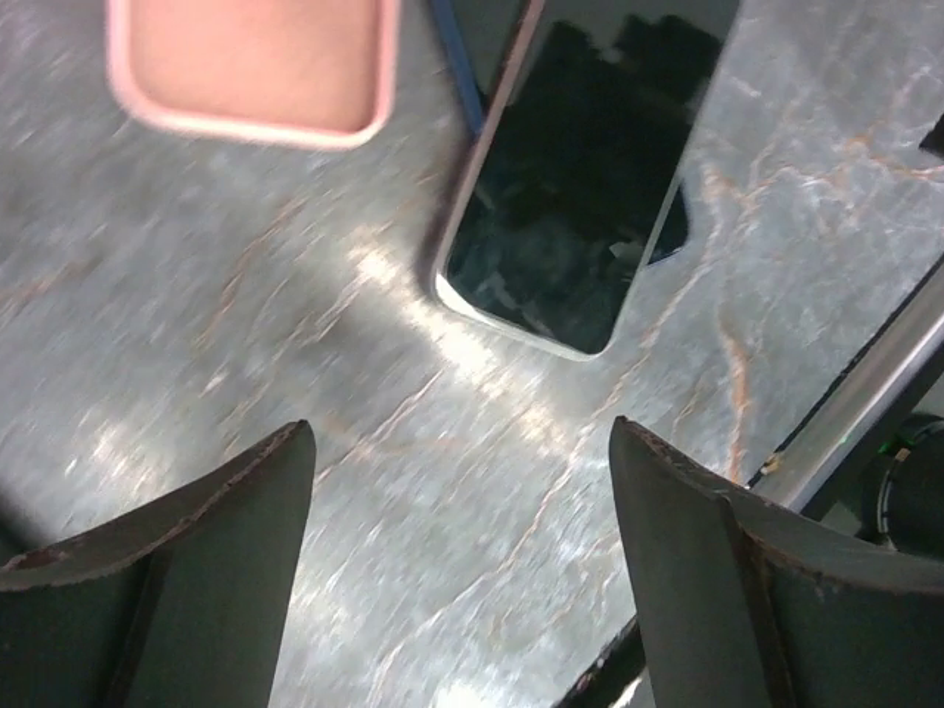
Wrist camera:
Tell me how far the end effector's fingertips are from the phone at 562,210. 9.7 cm away.
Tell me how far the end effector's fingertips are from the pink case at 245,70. 12.7 cm away.
